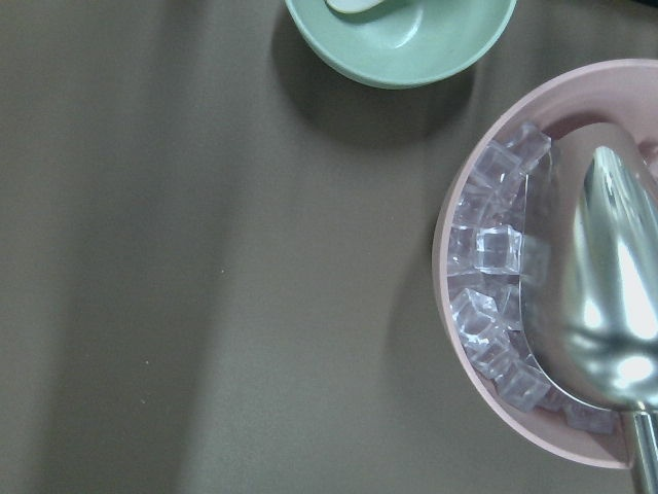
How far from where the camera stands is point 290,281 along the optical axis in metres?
0.318

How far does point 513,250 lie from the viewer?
265mm

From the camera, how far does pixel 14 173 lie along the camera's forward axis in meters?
0.301

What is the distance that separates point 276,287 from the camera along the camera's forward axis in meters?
0.318

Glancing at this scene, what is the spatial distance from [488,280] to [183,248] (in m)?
0.191

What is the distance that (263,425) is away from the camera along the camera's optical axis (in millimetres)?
317

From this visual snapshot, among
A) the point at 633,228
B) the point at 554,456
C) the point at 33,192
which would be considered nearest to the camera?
the point at 633,228

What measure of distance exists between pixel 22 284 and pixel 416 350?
0.261m

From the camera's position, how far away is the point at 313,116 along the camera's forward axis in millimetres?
318

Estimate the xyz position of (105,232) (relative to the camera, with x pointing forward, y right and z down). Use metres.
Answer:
(0.307, -0.145, -0.009)

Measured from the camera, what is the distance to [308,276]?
319mm

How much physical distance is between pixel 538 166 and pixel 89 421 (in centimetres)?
31.9

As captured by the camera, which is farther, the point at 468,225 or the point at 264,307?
the point at 264,307

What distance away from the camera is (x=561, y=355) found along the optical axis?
0.796 ft

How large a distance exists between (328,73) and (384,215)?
102mm

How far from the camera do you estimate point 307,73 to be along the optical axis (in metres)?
0.317

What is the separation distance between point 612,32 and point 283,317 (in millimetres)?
307

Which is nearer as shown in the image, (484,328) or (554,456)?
(484,328)

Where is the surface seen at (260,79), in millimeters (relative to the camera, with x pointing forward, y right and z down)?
(315, -46, -110)

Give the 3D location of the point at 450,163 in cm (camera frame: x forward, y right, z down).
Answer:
(32.6, 8.3, -5.6)

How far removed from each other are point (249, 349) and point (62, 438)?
0.132m

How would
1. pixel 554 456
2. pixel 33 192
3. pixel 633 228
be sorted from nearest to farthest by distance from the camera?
pixel 633 228 < pixel 33 192 < pixel 554 456
